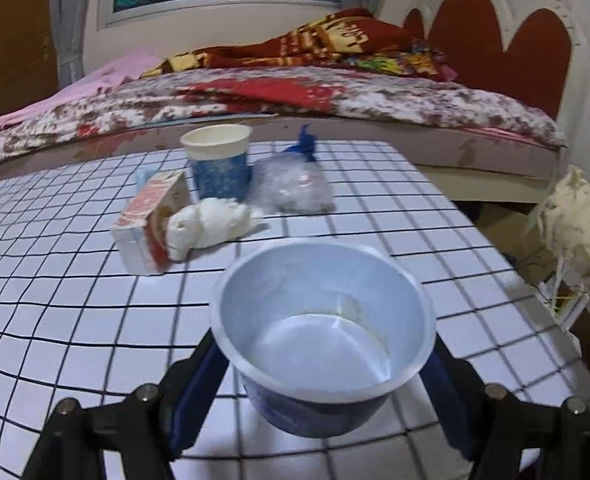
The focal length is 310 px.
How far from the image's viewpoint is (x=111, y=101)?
0.513 m

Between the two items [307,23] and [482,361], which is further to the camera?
[307,23]

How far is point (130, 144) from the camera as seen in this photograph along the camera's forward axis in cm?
53.9

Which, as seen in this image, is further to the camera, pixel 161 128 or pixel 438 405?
pixel 161 128

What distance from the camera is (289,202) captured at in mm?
315

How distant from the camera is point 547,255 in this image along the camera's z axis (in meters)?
0.687

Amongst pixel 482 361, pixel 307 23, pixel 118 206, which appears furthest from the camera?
pixel 307 23

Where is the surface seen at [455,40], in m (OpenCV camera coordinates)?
(0.763, -0.998, 1.120)

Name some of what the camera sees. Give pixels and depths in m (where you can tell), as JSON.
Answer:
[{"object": "empty blue cup", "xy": [324, 334], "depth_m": 0.136}, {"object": "carton", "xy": [151, 223], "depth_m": 0.233}, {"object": "gridded table", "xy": [54, 289]}]

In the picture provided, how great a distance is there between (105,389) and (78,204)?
30.6 centimetres

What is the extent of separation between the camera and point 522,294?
22.0cm

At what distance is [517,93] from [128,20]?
220.7 centimetres

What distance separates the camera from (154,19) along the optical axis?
4.766ft

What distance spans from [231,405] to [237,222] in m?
0.165

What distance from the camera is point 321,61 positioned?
1.260 metres

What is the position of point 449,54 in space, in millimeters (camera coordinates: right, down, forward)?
(751, -943, 1189)

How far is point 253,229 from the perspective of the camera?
0.996 ft

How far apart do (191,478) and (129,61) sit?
1.861 metres
